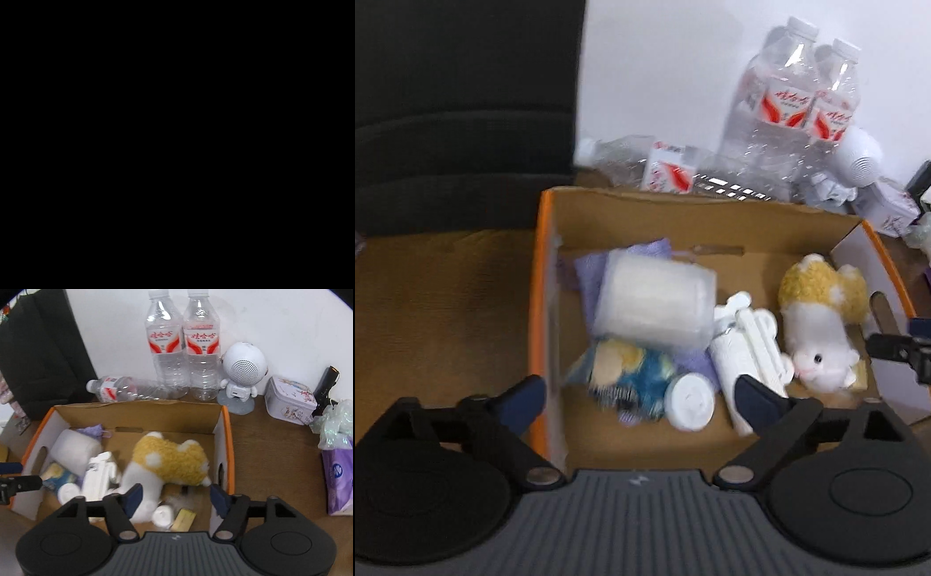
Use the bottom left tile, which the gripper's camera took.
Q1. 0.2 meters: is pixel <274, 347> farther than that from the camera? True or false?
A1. True

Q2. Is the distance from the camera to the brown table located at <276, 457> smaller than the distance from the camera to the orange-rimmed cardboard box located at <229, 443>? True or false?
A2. False

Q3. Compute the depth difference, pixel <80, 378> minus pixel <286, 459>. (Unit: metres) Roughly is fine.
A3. Approx. 0.06 meters

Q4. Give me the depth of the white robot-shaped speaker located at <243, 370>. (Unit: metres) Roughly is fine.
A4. Approx. 0.23 meters

